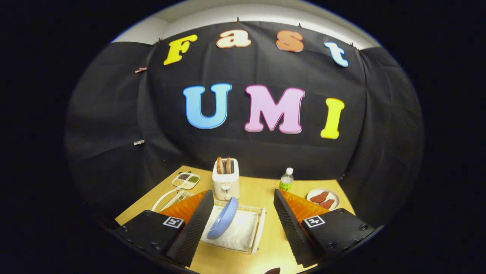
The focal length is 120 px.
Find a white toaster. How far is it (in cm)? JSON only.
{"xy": [226, 181], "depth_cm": 49.4}
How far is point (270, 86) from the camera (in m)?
0.63
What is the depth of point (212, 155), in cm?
81.1
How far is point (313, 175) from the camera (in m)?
0.81
